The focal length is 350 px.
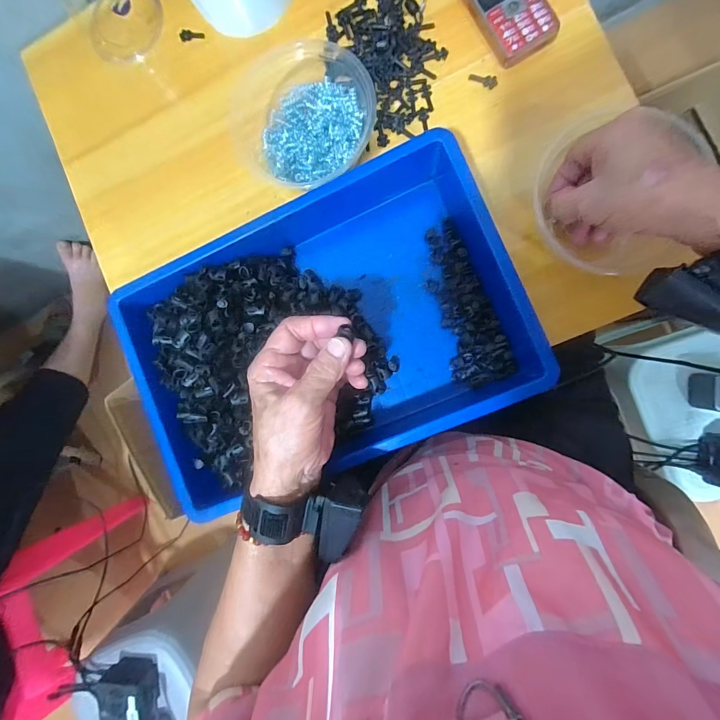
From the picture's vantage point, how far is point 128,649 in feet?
2.160

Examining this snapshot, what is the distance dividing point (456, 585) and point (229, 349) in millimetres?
271

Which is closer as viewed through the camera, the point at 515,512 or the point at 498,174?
the point at 515,512

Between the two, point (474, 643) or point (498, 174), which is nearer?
point (474, 643)

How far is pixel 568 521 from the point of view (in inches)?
8.95

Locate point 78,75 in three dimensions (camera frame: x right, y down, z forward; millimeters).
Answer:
(-340, -343, 420)

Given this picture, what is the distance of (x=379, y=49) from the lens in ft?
1.196

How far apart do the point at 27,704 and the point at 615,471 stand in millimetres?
1063

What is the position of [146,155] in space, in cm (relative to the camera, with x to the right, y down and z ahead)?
(-25.4, -24.4, 41.4)

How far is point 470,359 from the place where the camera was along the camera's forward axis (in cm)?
34.9

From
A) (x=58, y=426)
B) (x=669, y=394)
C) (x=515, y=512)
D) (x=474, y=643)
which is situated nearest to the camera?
(x=474, y=643)

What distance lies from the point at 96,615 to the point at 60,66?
46.46 inches

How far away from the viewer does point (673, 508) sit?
1.159ft

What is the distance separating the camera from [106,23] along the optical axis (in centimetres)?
42.0

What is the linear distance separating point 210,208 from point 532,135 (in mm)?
354

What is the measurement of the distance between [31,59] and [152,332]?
1.210 ft

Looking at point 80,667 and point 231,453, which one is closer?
point 231,453

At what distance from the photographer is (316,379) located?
253 mm

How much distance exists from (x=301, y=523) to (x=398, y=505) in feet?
0.314

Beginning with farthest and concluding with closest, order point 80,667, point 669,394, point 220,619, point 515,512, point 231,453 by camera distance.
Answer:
point 80,667 → point 669,394 → point 231,453 → point 220,619 → point 515,512

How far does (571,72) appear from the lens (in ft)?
1.143

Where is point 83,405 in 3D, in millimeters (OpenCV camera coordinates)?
(-730, 120, 917)

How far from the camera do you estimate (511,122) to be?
352 mm
